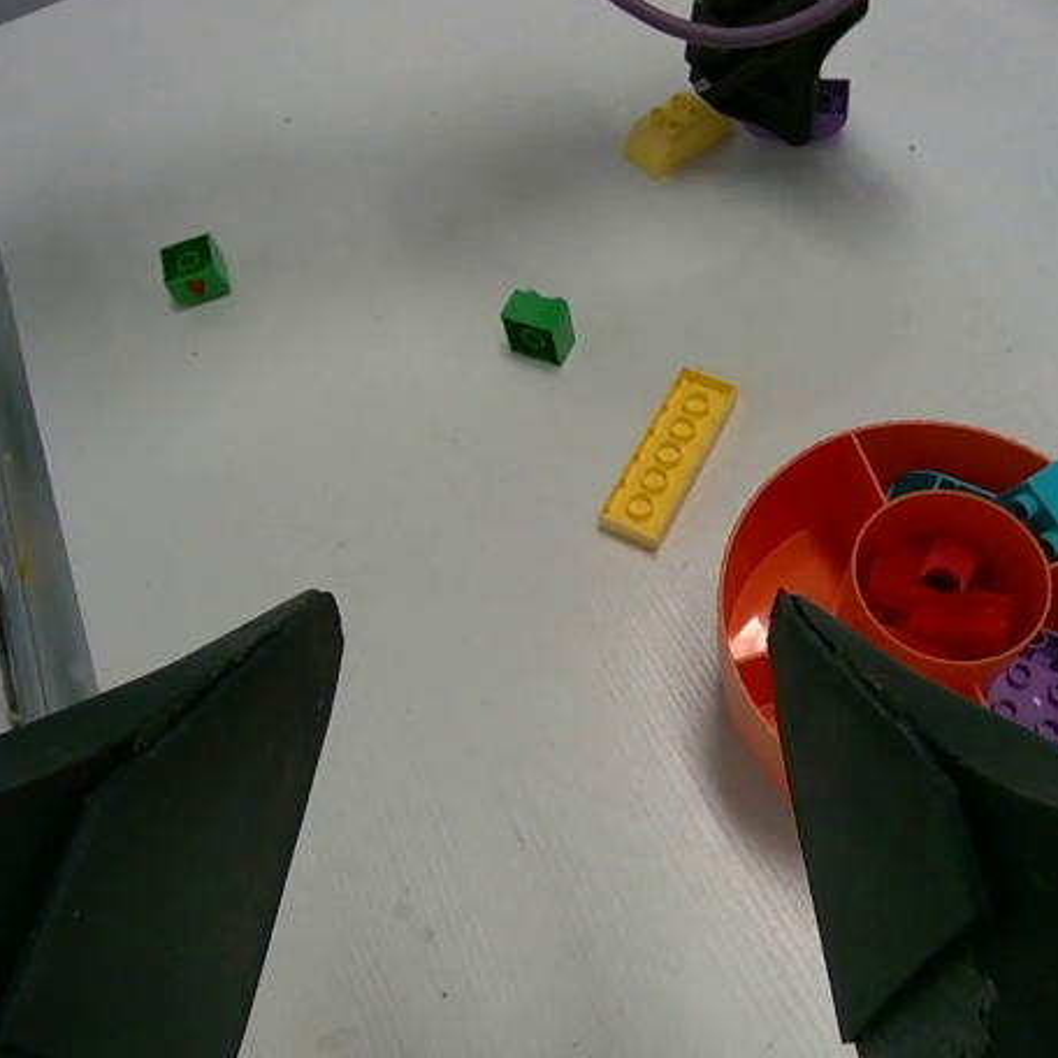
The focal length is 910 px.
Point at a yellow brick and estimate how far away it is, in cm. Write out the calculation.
Position in the image: (641, 511)
Endpoints: (642, 443), (697, 472)
Apparent span = sqrt((697 - 642)^2 + (472 - 443)^2) = 62 px
Physical span: about 3.2 cm
Distance from the camera = focal length * physical span / apparent span = 910 * 3.2 / 62 = 47.0 cm
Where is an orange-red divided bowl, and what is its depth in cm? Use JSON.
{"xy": [794, 541], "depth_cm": 40.1}
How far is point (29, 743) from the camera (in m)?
0.085
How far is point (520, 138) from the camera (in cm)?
58.2
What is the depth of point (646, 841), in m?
0.377
